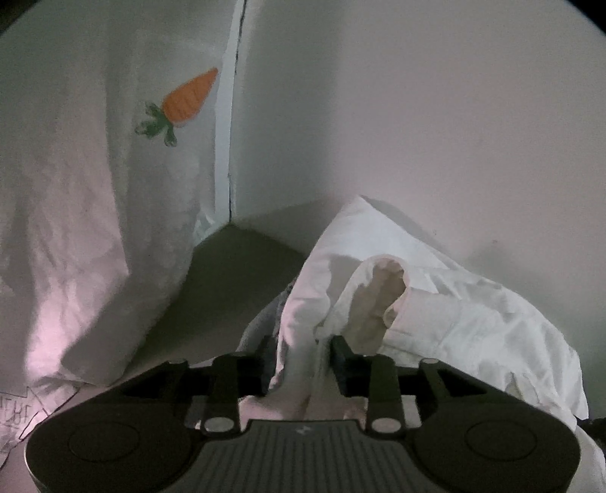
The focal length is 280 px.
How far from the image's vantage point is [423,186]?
0.201 meters

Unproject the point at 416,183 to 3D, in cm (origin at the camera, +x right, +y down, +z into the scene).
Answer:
(8.9, -7.3, 20.2)

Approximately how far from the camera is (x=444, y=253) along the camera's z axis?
223 millimetres

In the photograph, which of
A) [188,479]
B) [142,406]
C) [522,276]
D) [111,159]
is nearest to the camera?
[188,479]

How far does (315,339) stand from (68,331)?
206 millimetres

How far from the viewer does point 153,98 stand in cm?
15.3

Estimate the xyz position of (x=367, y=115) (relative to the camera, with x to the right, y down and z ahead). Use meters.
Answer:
(0.049, -0.124, 0.187)

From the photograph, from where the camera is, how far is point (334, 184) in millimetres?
237

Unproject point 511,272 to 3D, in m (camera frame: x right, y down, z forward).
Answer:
(0.182, -0.002, 0.196)

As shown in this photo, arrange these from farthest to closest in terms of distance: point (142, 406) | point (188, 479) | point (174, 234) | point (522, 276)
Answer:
1. point (174, 234)
2. point (522, 276)
3. point (142, 406)
4. point (188, 479)

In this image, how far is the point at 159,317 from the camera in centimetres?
24.7

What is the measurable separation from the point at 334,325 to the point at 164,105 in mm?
199

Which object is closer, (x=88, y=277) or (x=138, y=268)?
(x=88, y=277)

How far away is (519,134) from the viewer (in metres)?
0.137

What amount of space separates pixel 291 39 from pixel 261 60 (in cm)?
3.3

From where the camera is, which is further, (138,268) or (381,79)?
(138,268)

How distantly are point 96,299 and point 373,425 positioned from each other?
224 millimetres

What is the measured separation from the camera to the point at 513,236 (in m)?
0.180

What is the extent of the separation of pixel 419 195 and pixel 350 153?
0.218ft

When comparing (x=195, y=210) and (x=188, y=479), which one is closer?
(x=188, y=479)

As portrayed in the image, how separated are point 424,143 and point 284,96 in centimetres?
12.2

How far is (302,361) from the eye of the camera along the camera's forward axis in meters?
0.121

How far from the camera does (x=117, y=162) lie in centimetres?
15.5
